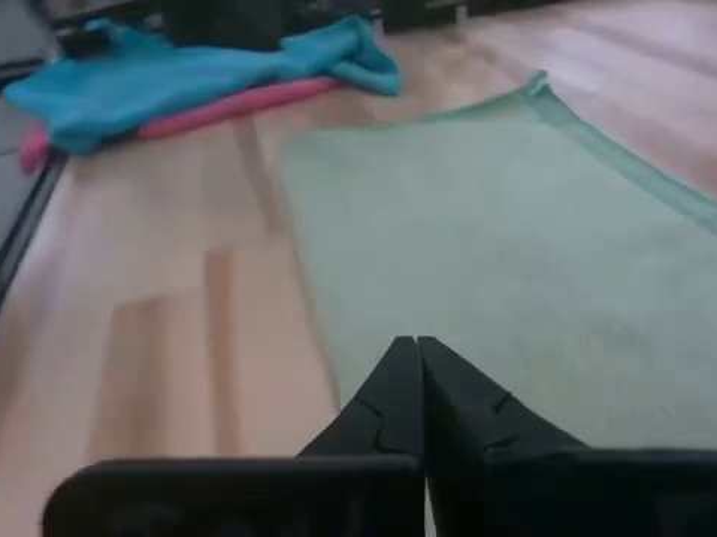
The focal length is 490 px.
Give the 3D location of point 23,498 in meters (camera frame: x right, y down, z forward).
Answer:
(-0.107, 0.074, 0.155)

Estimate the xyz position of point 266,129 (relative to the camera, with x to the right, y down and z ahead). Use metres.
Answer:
(-0.071, -0.108, 0.378)

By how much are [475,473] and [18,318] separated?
23.7 cm

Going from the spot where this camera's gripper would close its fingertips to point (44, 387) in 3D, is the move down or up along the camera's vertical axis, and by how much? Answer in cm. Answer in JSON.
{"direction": "down", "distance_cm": 2.7}

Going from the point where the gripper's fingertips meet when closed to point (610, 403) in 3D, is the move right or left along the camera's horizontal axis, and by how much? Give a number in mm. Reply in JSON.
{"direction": "right", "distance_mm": 74}

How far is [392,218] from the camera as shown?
0.264m

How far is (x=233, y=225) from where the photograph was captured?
0.893 feet

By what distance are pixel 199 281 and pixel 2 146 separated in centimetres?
28.8

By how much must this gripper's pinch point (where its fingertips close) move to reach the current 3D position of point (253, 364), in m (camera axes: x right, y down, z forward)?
(-0.054, 0.019, 0.082)

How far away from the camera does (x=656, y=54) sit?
44.8 cm

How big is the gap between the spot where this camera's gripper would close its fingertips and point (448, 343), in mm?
86

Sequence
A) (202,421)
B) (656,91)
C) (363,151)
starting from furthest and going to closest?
(656,91) > (363,151) > (202,421)

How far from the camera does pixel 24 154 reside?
378mm

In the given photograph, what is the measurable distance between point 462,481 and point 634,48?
1.741 feet

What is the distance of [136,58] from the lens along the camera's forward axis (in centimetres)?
44.1

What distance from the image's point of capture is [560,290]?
21.0 centimetres

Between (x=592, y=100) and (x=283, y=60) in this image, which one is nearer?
(x=592, y=100)

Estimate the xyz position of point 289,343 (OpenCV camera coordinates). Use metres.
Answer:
(-0.028, 0.031, 0.198)

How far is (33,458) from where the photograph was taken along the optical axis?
16.6 cm

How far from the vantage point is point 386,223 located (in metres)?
0.262

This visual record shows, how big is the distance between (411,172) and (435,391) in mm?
240

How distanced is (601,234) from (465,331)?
9.9cm

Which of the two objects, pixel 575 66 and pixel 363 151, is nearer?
pixel 363 151

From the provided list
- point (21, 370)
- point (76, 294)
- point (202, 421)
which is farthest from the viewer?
point (76, 294)

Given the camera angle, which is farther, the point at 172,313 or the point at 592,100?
the point at 592,100

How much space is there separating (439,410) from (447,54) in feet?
1.606

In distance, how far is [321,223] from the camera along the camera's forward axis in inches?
10.53
